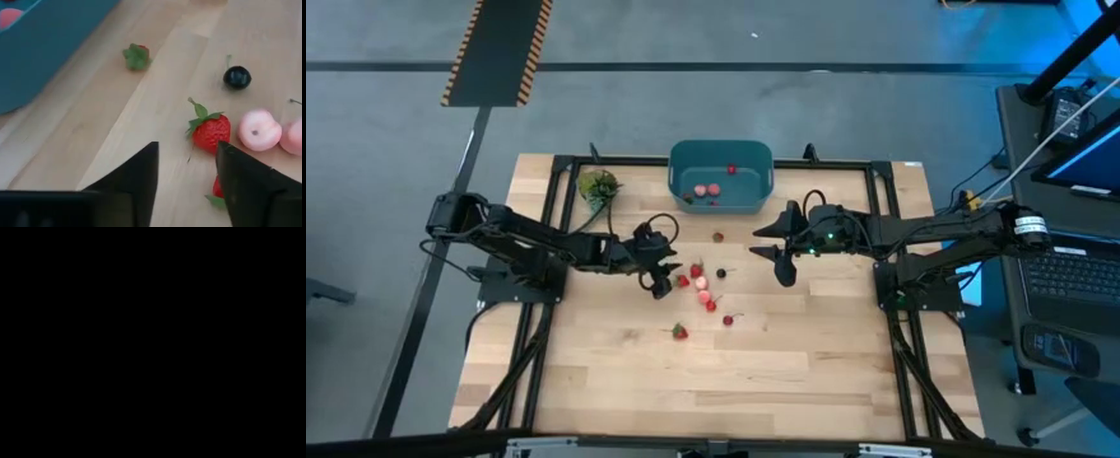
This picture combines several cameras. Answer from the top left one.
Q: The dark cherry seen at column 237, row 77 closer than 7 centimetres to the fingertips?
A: no
